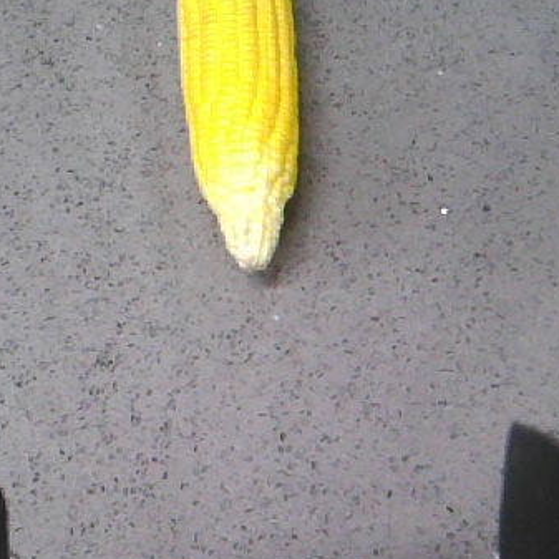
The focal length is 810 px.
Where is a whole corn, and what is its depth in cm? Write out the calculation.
Location: (243, 77)
Edge pixels: (183, 98), (300, 90)
Size in the image = √((300 - 183)² + (98 - 90)²) = 117 px
Physical size ≈ 4.8 cm
Distance = focal length × physical size / size in the image = 810 × 4.8 / 117 = 33.2 cm
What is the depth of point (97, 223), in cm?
33.9
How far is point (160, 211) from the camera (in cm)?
34.2
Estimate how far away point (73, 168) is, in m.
0.355
